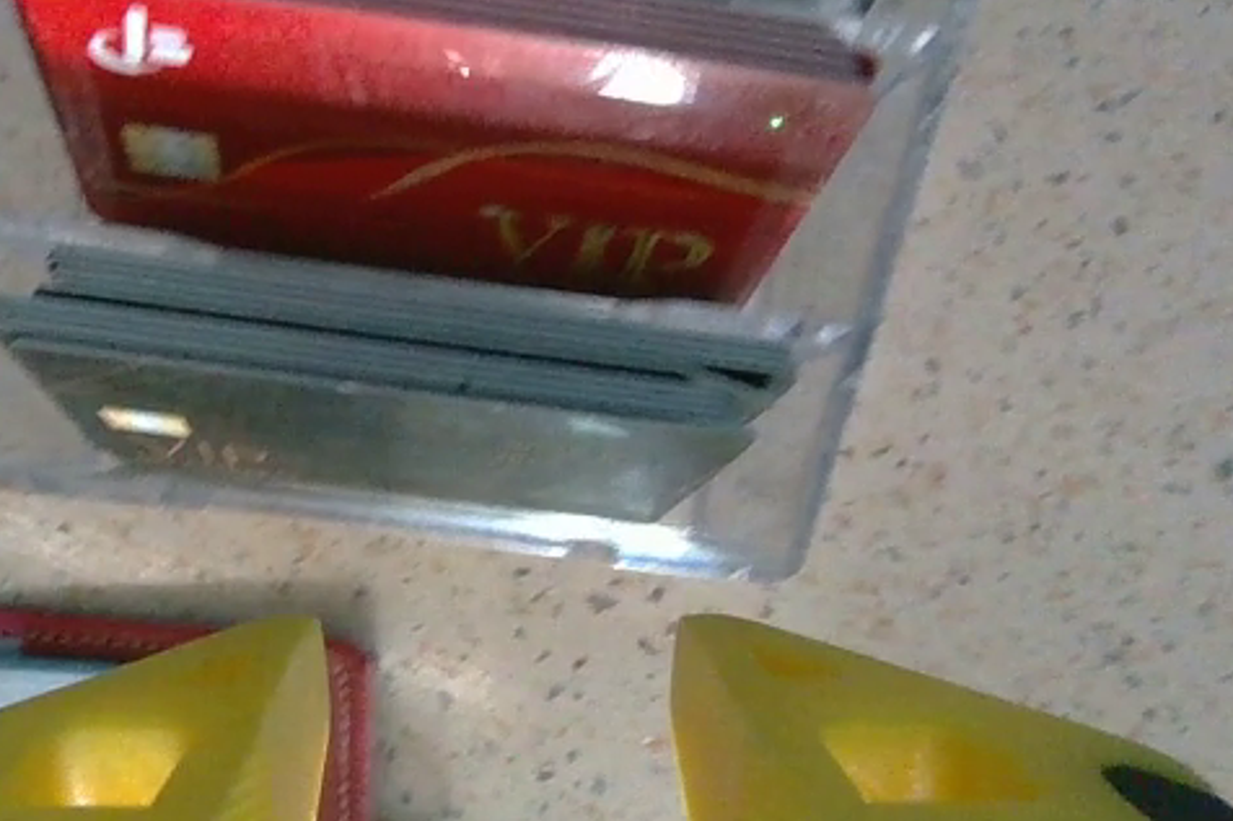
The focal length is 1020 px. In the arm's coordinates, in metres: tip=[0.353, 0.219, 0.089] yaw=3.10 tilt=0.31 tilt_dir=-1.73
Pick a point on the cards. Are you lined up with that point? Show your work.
Cards: pixel (426, 164)
Going straight down, the gripper lands at: (482, 484)
Offset right in the picture ~ -0.007 m
Offset up in the picture ~ 0.045 m
Picture right, in the arm's axes = (cos(yaw), sin(yaw)) = (cos(3.10), sin(3.10)) = (-0.999, 0.042)
Picture up, in the arm's axes = (-sin(yaw), cos(yaw)) = (-0.042, -0.999)
Move = offset right * picture right + offset up * picture up = -0.007 * (-0.999, 0.042) + 0.045 * (-0.042, -0.999) = (0.005, -0.045) m
New position = tip + move = (0.353, 0.219) + (0.005, -0.045) = (0.358, 0.174) m
Length of the move = sqrt(0.005**2 + (-0.045)**2) = 0.045 m
Lined up (within 0.02 m)? 0.045 >= 0.02, so no
